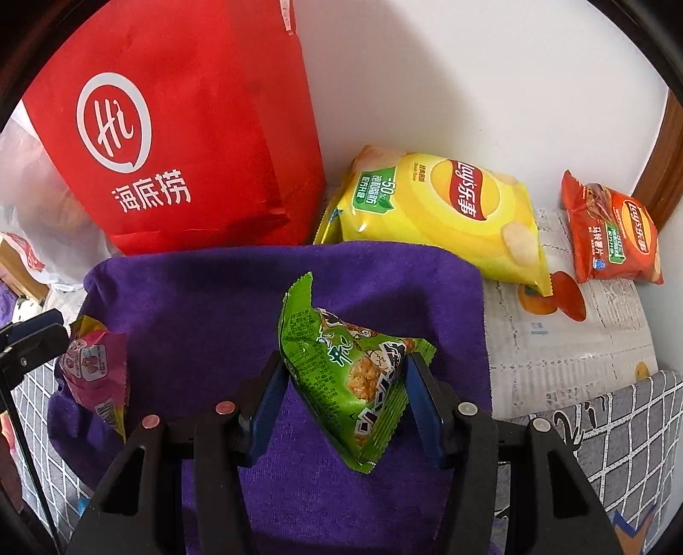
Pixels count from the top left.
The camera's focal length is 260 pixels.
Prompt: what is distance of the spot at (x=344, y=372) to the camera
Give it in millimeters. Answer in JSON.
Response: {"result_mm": 93}

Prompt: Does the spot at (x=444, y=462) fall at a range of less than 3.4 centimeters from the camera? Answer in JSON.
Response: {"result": false}

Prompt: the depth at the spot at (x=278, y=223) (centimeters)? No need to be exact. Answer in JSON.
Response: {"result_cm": 17}

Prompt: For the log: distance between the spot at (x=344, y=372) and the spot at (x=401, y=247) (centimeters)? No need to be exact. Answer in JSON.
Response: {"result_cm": 9}

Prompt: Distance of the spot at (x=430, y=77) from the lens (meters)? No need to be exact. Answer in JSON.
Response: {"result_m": 0.16}

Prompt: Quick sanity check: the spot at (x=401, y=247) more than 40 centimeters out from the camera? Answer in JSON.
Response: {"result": false}

